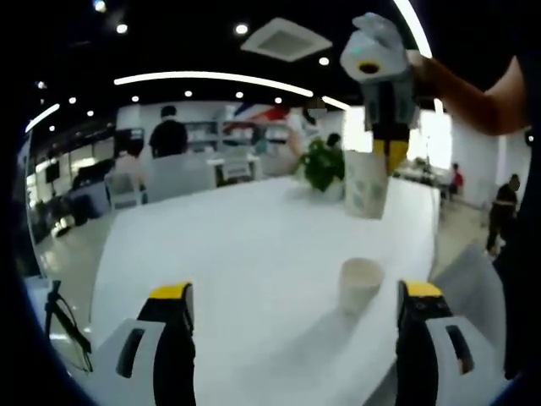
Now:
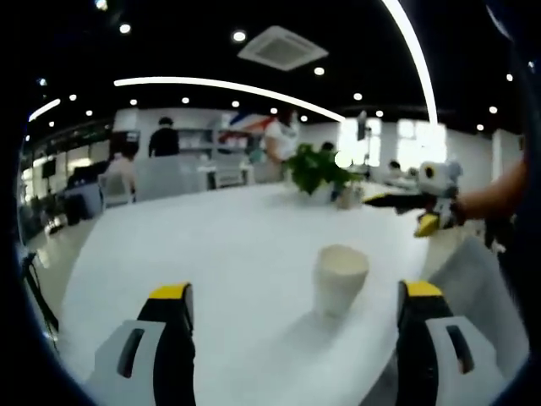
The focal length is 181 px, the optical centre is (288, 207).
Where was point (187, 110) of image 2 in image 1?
[190, 103]
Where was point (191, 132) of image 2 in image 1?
[195, 125]
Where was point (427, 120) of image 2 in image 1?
[432, 109]
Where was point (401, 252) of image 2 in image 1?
[409, 252]
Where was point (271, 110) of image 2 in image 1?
[276, 100]
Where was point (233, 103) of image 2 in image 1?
[237, 94]
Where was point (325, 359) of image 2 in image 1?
[346, 353]
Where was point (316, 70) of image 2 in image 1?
[321, 60]
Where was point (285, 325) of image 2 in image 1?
[311, 325]
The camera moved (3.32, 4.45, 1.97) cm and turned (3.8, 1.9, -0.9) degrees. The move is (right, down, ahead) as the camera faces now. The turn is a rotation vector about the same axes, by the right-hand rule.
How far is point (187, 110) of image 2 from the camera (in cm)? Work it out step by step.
Same point in image 1: (190, 103)
Lens distortion: too large to triangulate
Depth by eye ≈ 398.6 cm
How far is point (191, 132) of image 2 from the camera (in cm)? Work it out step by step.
Same point in image 1: (195, 125)
Lens distortion: too large to triangulate
Depth by eye ≈ 424.1 cm
